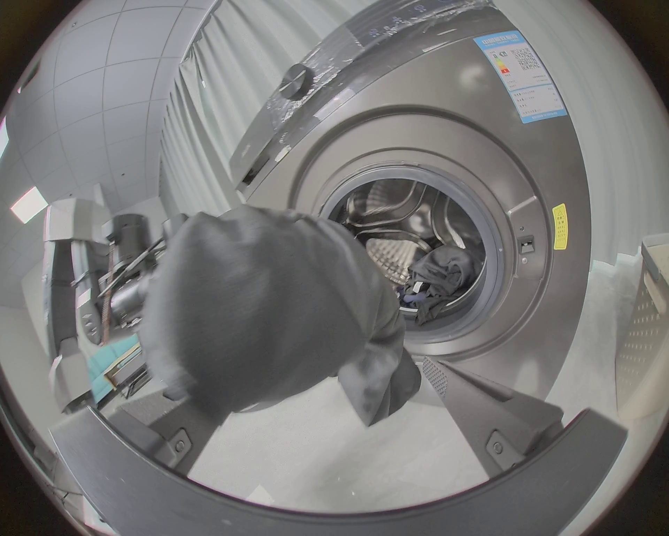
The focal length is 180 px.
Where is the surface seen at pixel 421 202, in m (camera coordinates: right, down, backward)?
(0.240, -0.181, -0.456)

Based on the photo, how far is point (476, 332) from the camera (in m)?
0.25

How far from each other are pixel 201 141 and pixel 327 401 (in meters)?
1.77

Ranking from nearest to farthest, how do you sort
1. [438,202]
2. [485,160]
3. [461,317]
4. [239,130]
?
[485,160] < [461,317] < [438,202] < [239,130]

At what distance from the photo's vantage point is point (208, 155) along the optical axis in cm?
100.8

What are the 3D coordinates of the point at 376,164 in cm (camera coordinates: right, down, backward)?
(5.6, -13.8, -22.0)

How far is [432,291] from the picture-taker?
0.36 metres

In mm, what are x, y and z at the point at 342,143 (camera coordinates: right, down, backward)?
(11, -178, -229)

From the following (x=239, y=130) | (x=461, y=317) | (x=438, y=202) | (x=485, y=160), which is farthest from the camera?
(x=239, y=130)

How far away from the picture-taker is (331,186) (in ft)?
0.91

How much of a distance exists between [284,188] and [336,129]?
15.3 cm

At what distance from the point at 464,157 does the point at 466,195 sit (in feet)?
0.15

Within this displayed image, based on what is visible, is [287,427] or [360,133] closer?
[360,133]

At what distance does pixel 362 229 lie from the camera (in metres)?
0.62

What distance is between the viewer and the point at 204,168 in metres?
1.09

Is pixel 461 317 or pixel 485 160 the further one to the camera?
pixel 461 317

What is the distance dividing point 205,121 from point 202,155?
0.28 metres

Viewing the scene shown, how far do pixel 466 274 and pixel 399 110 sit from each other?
0.30 m

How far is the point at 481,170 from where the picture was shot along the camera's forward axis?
0.511 ft

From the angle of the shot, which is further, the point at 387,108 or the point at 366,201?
the point at 366,201

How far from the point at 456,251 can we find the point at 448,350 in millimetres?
204

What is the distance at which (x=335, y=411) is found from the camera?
1.811 feet

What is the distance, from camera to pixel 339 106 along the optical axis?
0.19 metres
